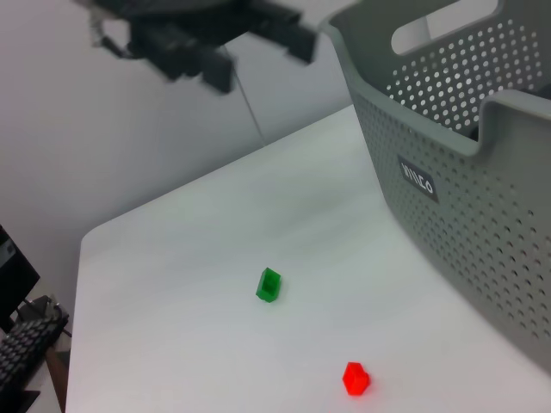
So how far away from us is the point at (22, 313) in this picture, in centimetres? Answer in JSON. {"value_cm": 166.0}
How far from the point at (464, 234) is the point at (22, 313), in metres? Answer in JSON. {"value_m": 1.652}
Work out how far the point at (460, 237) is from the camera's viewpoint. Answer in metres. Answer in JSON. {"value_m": 0.339}
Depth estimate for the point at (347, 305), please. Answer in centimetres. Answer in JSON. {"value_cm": 44.3}
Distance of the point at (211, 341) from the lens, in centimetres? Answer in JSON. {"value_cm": 47.1}
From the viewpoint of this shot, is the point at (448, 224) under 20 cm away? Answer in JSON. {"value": false}
